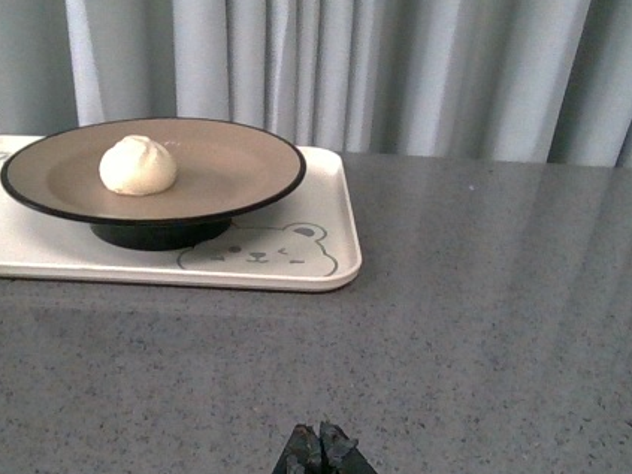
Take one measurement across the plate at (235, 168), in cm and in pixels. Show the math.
True size: about 20.7 cm
Opposite edges: (2, 183), (299, 183)
Apparent size = 299 - 2 = 297 px
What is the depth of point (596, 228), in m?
0.499
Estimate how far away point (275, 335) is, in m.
0.354
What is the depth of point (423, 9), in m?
0.585
